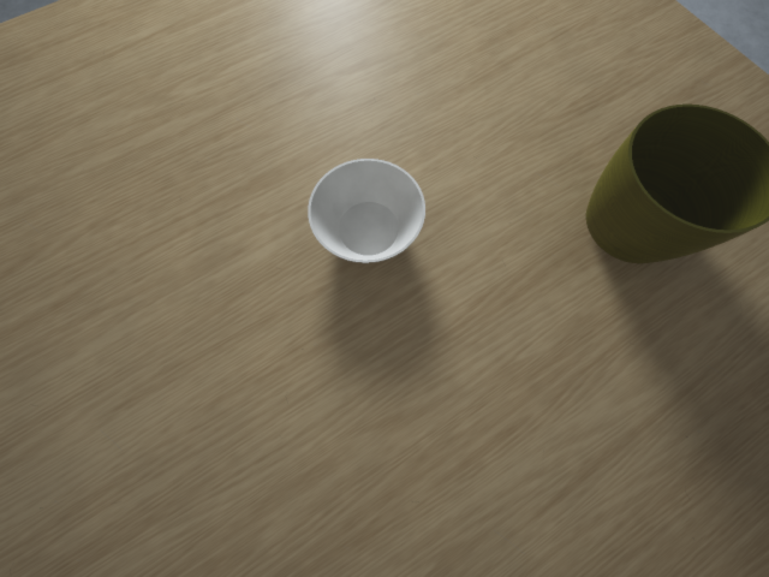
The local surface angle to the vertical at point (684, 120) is 2°.
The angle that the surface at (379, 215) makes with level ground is 0°.
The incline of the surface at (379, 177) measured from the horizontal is 62°.
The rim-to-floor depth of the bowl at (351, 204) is 0.042m.
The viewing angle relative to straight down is 18°.
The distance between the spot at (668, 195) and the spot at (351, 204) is 0.345m.
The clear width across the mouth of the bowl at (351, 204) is 0.109m.
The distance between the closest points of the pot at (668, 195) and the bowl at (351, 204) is 0.168m.
